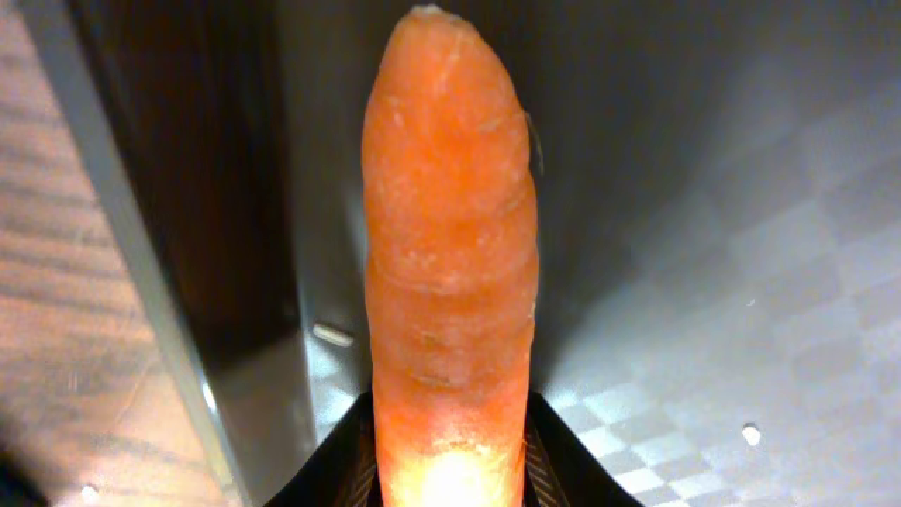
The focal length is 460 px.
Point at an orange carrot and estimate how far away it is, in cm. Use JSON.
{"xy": [448, 189], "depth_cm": 5.3}
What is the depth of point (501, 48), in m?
0.053
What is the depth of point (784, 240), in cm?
7.1
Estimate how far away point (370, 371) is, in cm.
9.1
